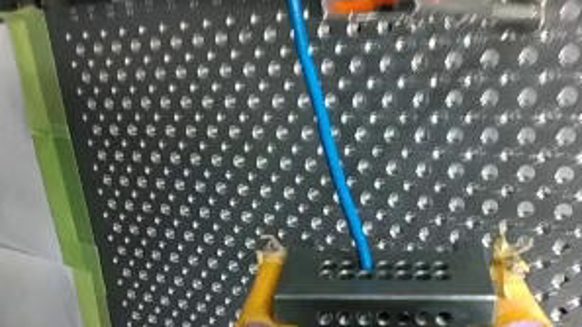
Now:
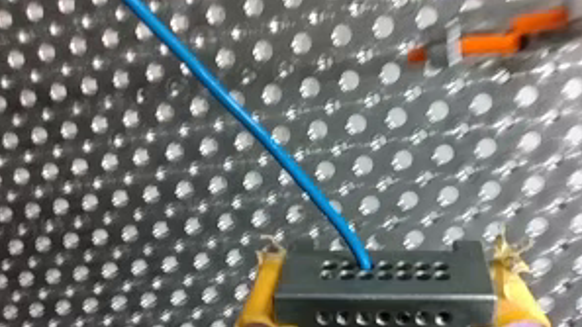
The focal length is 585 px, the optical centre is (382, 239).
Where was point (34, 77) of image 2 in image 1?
[581, 194]
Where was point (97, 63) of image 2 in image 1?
out of view
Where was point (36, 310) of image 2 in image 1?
out of view
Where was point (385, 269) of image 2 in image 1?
on the gripper
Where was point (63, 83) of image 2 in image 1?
out of view
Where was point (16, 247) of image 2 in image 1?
out of view
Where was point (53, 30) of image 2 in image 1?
out of view
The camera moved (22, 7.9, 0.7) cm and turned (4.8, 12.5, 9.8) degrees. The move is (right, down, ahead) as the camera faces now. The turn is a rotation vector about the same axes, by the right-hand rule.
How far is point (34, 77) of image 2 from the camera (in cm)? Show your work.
Same point in image 1: (581, 194)
Lens distortion: small
Corrected for the turn = (581, 194) rotated by (-4.8, -12.5, -9.8) degrees = (441, 223)
Parallax in x = 441 − 34 = 407 px
Pixels from centre = 441 − 382 = 59 px
Depth = (focal length × move right − pixels from centre × move ahead) ÷ parallax = (585 × 22 − 59 × 0.7) ÷ 407 = (12870 − 41.3) ÷ 407 = 12828.7 ÷ 407 = 31.5 cm
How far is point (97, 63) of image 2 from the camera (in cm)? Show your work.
Same point in image 1: out of view, so can't triangulate
Estimated depth ≈ 30.7 cm
